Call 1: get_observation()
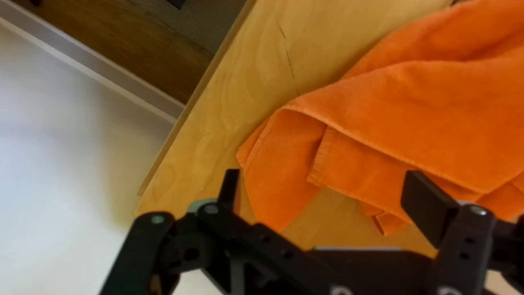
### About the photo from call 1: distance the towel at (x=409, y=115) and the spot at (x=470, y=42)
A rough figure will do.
The distance is about 10 cm.

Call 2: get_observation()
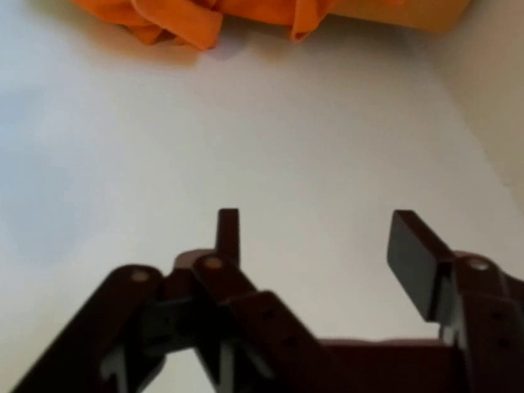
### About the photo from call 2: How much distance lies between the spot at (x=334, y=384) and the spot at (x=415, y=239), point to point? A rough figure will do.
That's roughly 8 cm.

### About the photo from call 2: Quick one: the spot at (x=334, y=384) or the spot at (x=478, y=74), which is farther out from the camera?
The spot at (x=478, y=74).

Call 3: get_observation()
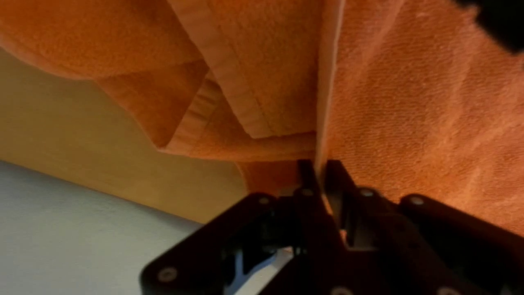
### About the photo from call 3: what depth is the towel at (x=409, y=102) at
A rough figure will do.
About 15 cm from the camera.

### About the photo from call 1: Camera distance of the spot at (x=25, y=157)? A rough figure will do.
I'd estimate 53 cm.

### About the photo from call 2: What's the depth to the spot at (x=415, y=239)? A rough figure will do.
15 cm.

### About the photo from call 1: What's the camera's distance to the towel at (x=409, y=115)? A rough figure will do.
Maybe 34 cm.

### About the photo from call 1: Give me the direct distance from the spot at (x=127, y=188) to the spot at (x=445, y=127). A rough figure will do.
Estimated: 56 cm.

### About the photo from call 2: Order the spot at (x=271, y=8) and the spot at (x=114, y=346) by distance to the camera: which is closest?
It looks like the spot at (x=114, y=346) is nearer.

